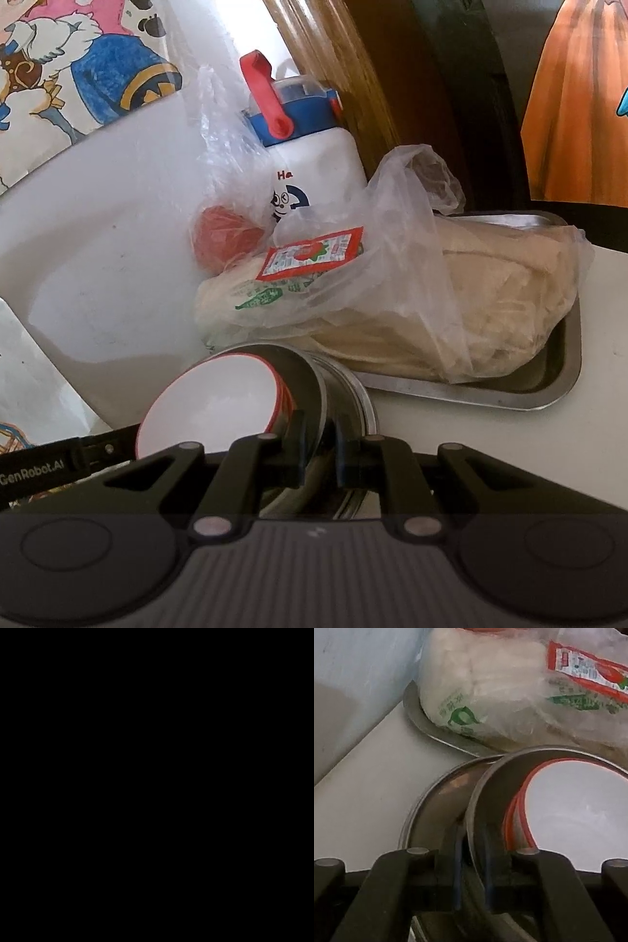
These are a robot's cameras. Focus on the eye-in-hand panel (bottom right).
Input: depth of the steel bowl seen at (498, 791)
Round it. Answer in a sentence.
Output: The steel bowl seen at (498, 791) is at a depth of 18 centimeters.
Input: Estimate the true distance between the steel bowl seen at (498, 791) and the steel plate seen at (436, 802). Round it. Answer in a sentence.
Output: The actual distance between the steel bowl seen at (498, 791) and the steel plate seen at (436, 802) is close to 5 centimeters.
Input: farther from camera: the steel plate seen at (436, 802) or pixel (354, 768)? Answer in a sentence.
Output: Between the steel plate seen at (436, 802) and pixel (354, 768), the greater distance from the camera belongs to pixel (354, 768).
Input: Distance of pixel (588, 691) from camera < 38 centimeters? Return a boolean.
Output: true
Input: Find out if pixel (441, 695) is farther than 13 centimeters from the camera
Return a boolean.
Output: true
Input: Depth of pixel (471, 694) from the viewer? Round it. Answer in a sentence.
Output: From the viewpoint of this photo, pixel (471, 694) is 24 centimeters away.
